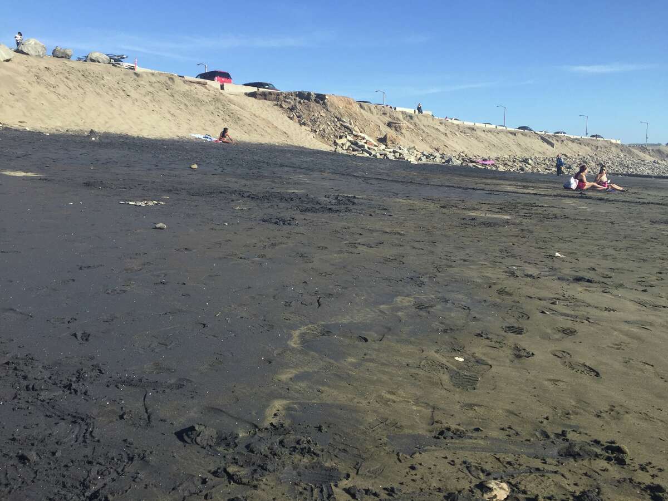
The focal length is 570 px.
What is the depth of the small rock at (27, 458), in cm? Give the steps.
Edges: (17, 458), (38, 456)
True size ≈ 10.0 cm
Apparent size = √((38 − 17)² + (458 − 456)²) = 21 px
Distance from the camera = focal length × true size / apparent size = 570 × 10.0 / 21 = 271.4 cm
